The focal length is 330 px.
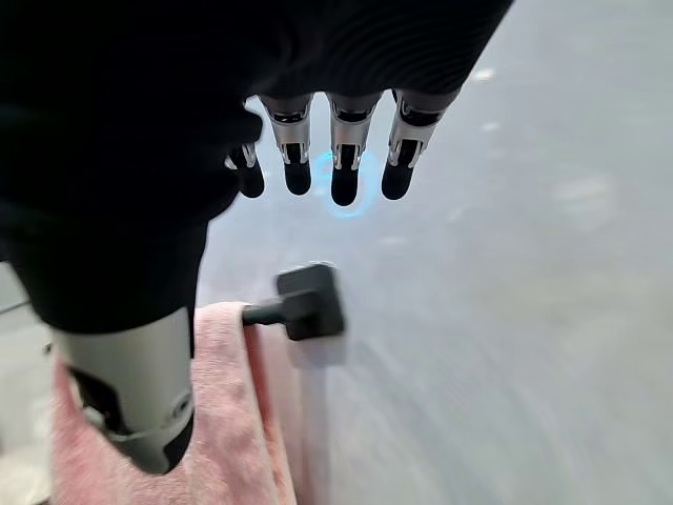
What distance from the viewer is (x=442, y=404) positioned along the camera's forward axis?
284 millimetres

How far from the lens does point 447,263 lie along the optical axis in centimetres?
28.0

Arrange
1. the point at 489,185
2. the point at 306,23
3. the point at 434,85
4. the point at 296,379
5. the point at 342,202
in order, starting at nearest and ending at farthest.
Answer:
the point at 306,23 < the point at 434,85 < the point at 342,202 < the point at 489,185 < the point at 296,379

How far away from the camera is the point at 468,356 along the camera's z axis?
0.27m

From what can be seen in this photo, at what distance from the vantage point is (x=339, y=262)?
32.8cm

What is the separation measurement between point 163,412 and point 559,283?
0.883ft

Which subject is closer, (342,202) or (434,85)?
(434,85)

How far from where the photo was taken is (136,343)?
6.4cm

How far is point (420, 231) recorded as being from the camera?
290 millimetres

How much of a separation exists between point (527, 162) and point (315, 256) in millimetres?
196

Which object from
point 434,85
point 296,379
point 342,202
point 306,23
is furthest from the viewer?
point 296,379

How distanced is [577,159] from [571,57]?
0.07m

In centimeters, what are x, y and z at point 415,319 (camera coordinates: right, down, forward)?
(8.5, 4.5, 29.3)

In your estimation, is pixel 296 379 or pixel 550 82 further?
pixel 296 379

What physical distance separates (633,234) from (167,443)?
29.1 centimetres

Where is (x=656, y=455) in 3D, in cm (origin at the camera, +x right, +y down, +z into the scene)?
(22.3, 12.4, 21.4)

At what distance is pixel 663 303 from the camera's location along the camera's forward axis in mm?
213

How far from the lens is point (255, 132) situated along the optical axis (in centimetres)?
6.8

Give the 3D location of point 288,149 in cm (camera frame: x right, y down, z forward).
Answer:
(-1.4, -5.6, 15.8)

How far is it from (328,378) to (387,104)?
0.27 metres

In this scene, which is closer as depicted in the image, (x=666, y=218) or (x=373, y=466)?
(x=666, y=218)

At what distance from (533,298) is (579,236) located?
0.05 metres

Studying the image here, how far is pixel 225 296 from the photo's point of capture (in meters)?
0.40
